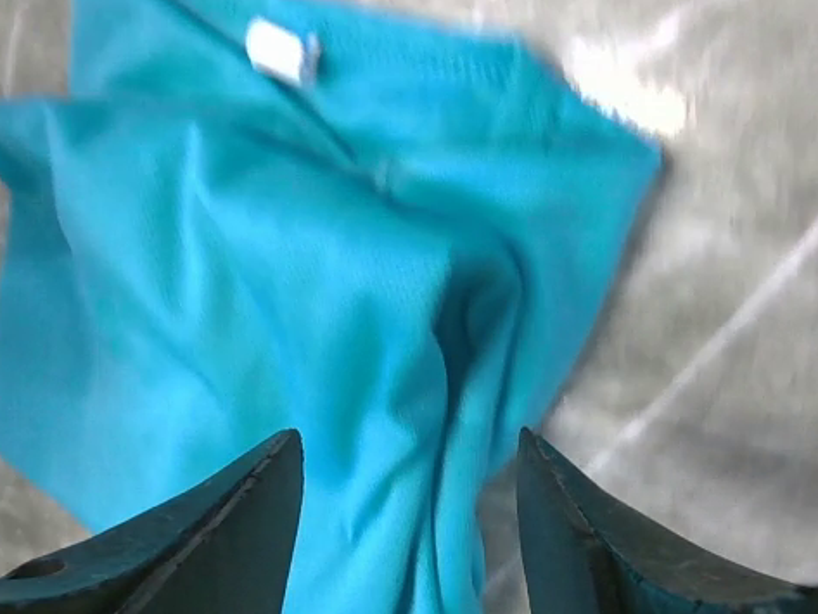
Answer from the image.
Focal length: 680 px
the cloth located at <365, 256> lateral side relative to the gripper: Left.
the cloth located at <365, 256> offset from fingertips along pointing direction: 46mm.
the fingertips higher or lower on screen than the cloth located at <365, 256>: Lower.
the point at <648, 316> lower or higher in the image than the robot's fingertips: Higher.
